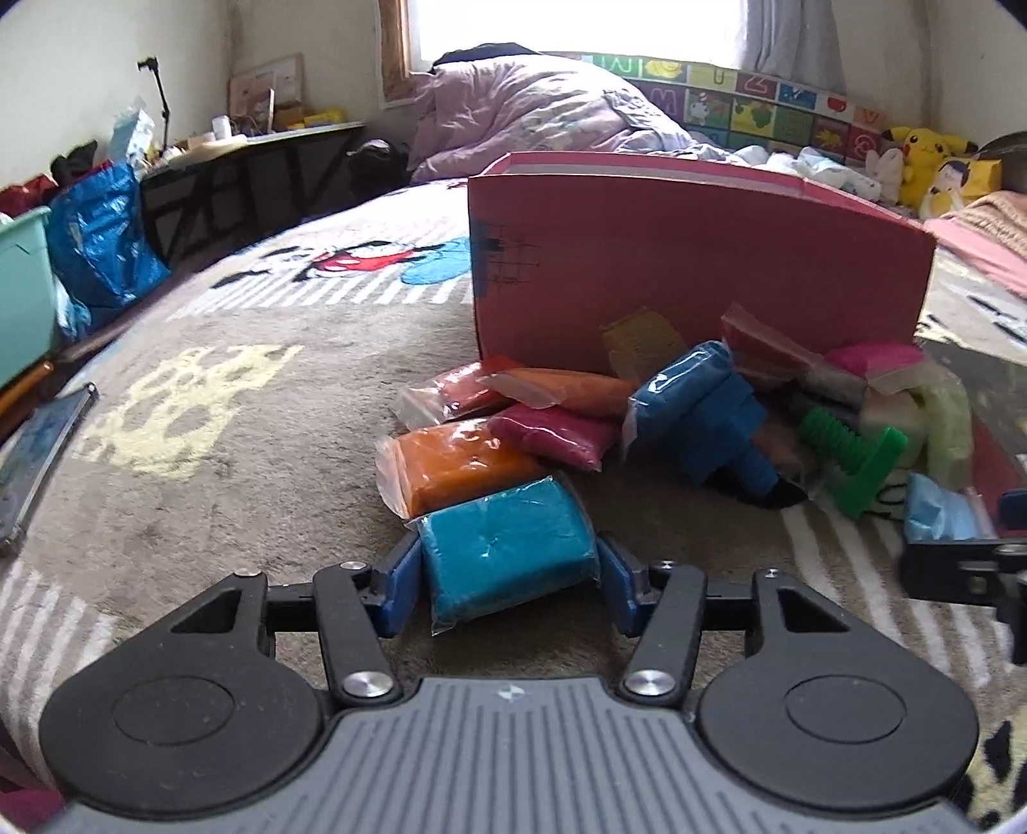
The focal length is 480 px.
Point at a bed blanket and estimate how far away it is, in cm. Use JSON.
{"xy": [212, 411], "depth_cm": 23.2}
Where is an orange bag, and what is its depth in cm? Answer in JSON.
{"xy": [463, 466], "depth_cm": 17.1}
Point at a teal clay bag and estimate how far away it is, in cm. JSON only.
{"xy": [508, 552], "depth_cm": 12.6}
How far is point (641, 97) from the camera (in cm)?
111.3
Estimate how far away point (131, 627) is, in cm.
12.6
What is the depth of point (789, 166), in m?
1.057
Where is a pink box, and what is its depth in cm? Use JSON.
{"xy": [694, 257], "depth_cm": 20.7}
